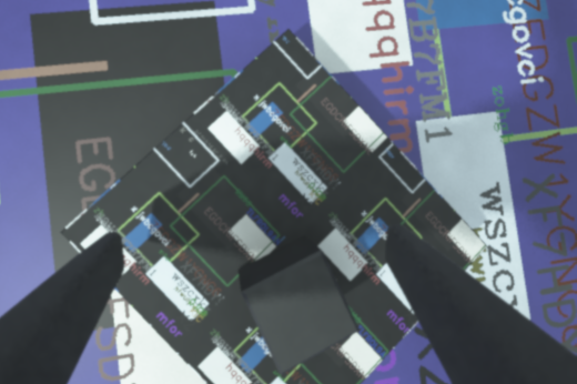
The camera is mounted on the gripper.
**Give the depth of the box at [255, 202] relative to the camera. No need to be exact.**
17 centimetres

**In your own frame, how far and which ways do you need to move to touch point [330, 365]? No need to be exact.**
3 centimetres to the right, 6 centimetres down, 1 centimetre forward

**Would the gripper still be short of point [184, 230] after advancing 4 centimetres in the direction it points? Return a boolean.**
false

